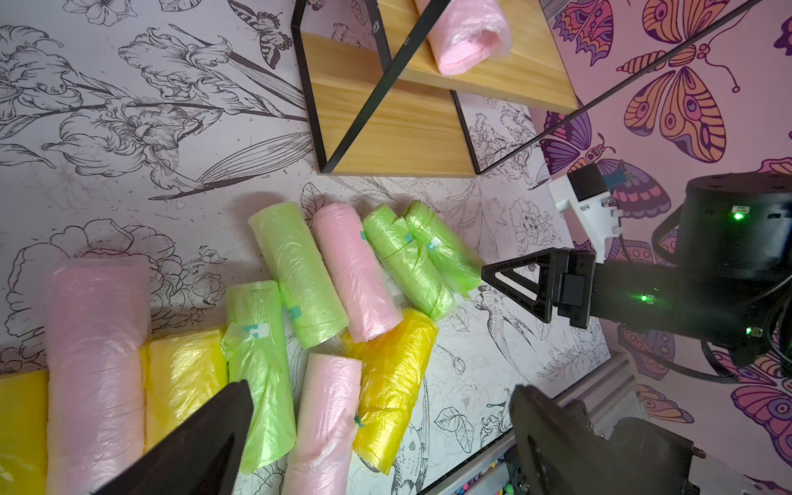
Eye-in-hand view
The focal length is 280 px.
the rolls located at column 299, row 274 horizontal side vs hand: left
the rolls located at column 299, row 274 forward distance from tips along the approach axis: 160 millimeters
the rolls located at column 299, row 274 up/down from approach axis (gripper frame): 56 millimeters down
